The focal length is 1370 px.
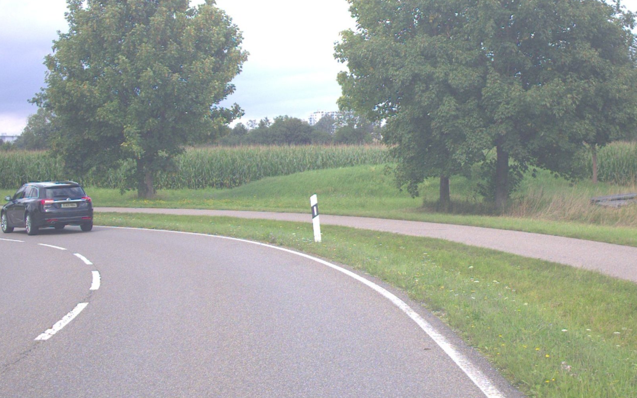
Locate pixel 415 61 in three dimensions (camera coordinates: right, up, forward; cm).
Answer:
(278, 395, 3931)

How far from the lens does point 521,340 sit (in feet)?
37.6

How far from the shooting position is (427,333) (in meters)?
12.5

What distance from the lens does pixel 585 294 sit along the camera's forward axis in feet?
59.6

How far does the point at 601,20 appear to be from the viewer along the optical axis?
3914cm

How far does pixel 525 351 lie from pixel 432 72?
94.1 ft

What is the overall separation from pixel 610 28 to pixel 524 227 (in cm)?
970

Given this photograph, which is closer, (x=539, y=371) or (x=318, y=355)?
(x=539, y=371)

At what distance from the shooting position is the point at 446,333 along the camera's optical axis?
12.5 m

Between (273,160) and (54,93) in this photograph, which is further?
(273,160)

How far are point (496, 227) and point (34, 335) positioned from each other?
21945 millimetres

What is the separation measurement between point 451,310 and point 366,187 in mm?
43303

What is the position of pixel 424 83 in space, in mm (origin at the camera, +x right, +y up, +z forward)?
(3039, 3318, 39295)

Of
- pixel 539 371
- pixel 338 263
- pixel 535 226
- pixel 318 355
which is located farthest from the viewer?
pixel 535 226

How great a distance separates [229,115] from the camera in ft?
185

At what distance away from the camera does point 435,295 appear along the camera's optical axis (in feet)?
49.5

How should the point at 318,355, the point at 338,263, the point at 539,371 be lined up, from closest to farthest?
1. the point at 539,371
2. the point at 318,355
3. the point at 338,263

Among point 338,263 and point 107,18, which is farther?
point 107,18

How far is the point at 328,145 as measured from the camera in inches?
3068

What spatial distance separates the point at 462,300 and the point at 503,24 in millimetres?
24131

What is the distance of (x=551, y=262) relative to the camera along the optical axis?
2251cm

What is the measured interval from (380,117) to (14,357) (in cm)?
3317

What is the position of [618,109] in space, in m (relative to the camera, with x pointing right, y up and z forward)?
(8.74, 2.60, 39.62)
